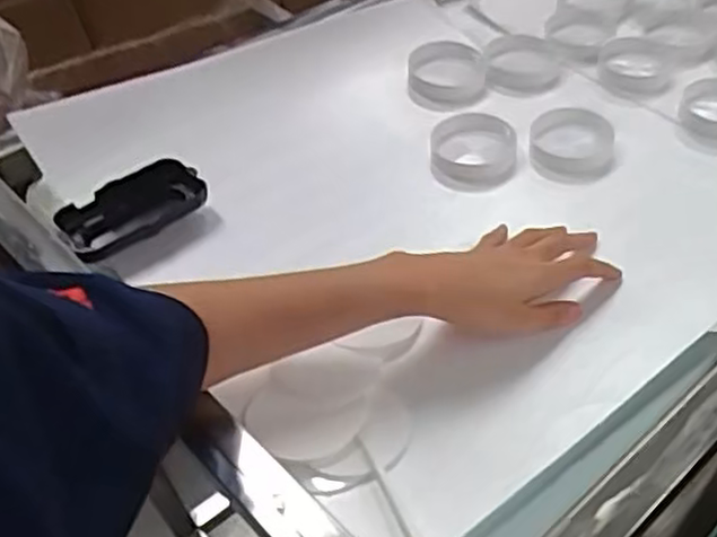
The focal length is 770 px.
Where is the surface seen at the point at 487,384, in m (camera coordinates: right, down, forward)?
(0.092, 0.081, 0.534)

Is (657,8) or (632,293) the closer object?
(632,293)

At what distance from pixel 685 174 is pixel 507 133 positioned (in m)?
0.168

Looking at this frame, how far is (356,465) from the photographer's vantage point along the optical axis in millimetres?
488

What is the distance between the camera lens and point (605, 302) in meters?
0.571

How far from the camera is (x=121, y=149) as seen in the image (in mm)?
751

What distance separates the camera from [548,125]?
0.733 m

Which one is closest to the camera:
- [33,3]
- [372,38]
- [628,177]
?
[628,177]

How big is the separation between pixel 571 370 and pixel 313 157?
1.086 feet

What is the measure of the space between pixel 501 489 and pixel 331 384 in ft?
0.453

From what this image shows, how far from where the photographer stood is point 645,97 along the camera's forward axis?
75.7 centimetres

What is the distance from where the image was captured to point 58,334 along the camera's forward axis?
1.106ft

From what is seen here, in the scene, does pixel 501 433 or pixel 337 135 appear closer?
pixel 501 433

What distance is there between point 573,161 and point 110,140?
0.408m

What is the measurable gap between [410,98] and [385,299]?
33.3 cm

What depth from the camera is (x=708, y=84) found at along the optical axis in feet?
2.427

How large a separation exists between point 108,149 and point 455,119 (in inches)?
12.02

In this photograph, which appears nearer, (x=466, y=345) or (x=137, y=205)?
(x=466, y=345)

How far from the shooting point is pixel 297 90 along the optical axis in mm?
783

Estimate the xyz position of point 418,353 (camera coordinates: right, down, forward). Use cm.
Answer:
(4.5, 6.1, 55.4)

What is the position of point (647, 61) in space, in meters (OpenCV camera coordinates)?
(0.304, -0.219, 0.785)

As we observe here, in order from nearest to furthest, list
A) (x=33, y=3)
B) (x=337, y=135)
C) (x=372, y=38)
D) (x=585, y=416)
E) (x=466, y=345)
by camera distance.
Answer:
(x=585, y=416) → (x=466, y=345) → (x=337, y=135) → (x=372, y=38) → (x=33, y=3)

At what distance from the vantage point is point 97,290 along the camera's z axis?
1.380 feet
